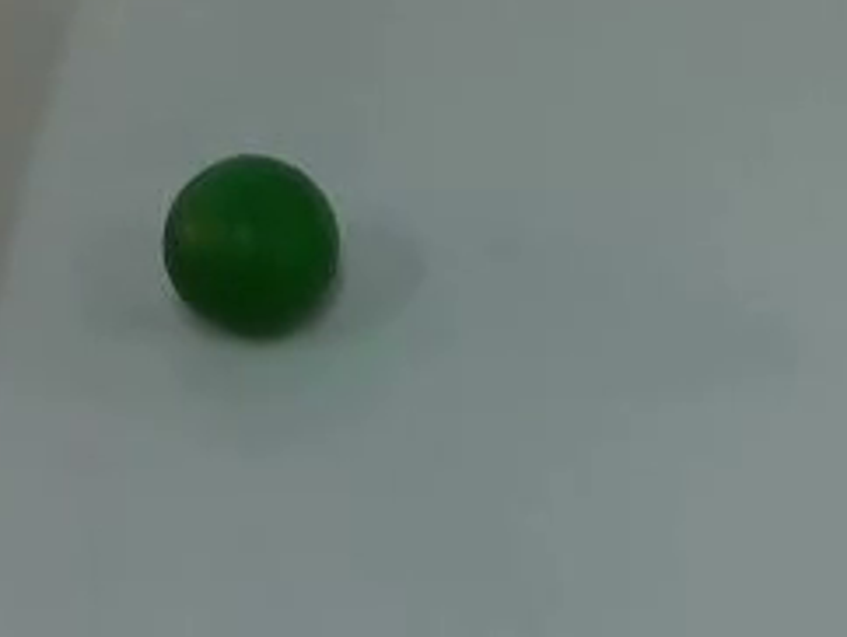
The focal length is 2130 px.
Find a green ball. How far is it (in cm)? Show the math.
Position in the image: (250, 243)
Opposite edges: (252, 155), (252, 334)
Size in pixels = 334 - 155 = 179 px
Actual size ≈ 4.5 cm
Depth = focal length * actual size / size in pixels = 2130 * 4.5 / 179 = 53.5 cm
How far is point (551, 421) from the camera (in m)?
0.527
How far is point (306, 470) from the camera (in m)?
0.519
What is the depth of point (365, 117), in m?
0.605
